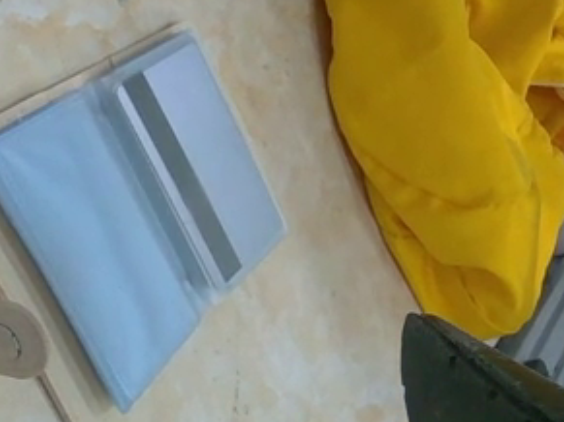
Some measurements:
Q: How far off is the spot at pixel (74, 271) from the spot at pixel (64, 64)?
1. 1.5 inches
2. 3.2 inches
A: 2. 3.2 inches
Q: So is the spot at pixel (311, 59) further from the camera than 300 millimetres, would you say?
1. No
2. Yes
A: 2. Yes
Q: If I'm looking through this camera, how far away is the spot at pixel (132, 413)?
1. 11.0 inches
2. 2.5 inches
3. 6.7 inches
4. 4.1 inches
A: 1. 11.0 inches
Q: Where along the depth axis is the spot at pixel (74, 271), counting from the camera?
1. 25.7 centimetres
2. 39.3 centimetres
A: 1. 25.7 centimetres
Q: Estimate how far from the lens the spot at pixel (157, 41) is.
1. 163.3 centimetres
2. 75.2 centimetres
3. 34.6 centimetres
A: 3. 34.6 centimetres
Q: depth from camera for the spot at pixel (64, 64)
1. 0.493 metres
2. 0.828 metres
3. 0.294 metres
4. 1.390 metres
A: 3. 0.294 metres
